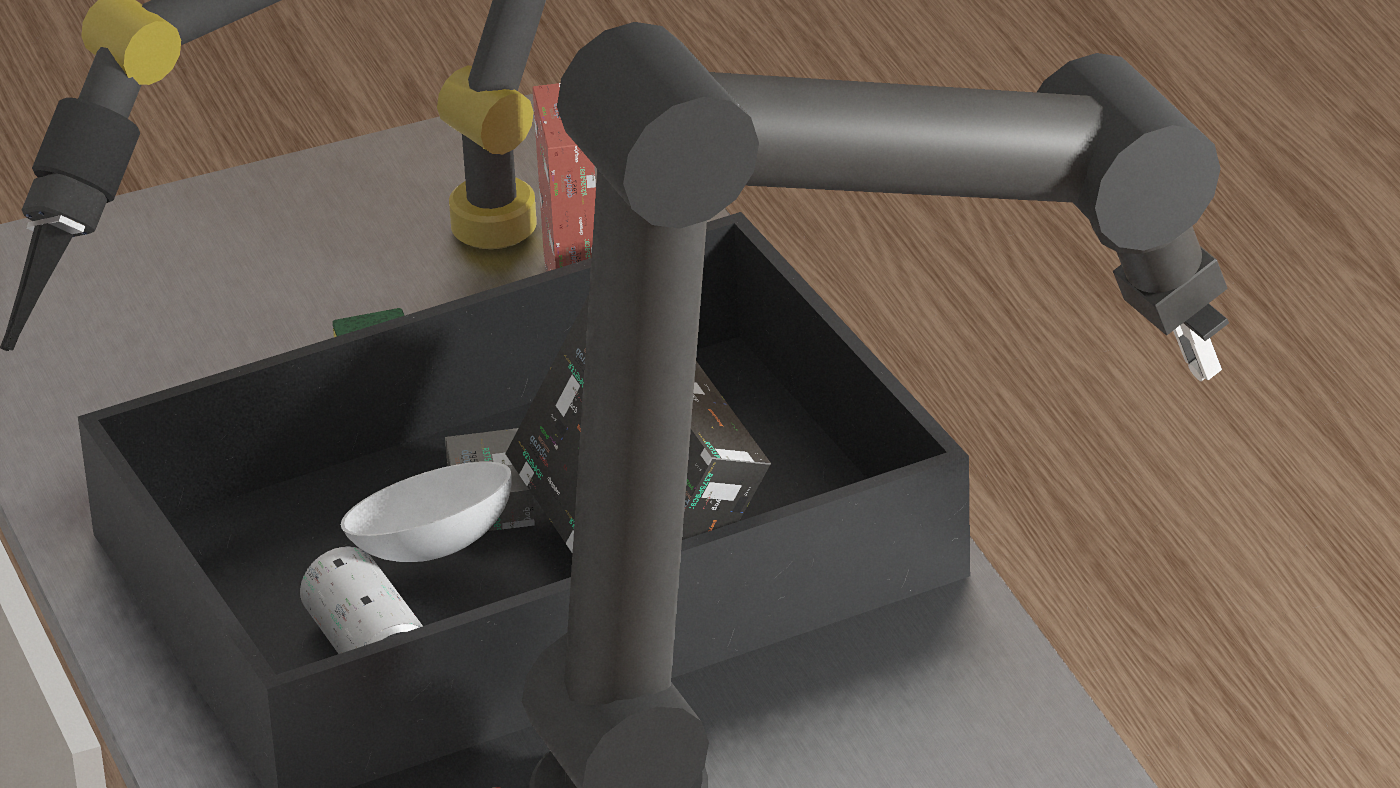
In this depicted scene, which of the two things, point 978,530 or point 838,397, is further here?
point 978,530

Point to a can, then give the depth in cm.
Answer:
(353, 600), 404.2 cm

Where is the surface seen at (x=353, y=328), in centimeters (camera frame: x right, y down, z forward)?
(-29.5, -5.6, 439.6)

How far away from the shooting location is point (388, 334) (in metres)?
4.251

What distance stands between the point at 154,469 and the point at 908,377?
4.623 feet

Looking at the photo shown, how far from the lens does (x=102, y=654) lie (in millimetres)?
4107

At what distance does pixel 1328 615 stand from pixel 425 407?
1177mm

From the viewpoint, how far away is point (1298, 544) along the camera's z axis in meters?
5.192

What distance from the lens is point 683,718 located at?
382.0cm

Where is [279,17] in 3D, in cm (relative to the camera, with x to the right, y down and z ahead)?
(-49.7, -44.5, 609.6)

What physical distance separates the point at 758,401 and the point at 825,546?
316 millimetres

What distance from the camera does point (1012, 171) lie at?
12.080ft

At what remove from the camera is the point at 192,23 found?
4318 millimetres

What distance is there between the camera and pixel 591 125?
3.567 meters

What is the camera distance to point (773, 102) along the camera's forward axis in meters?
3.592

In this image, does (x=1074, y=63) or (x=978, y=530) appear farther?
(x=978, y=530)

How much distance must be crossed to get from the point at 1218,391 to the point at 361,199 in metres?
1.166

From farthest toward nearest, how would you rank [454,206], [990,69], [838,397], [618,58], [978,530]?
[990,69]
[978,530]
[454,206]
[838,397]
[618,58]
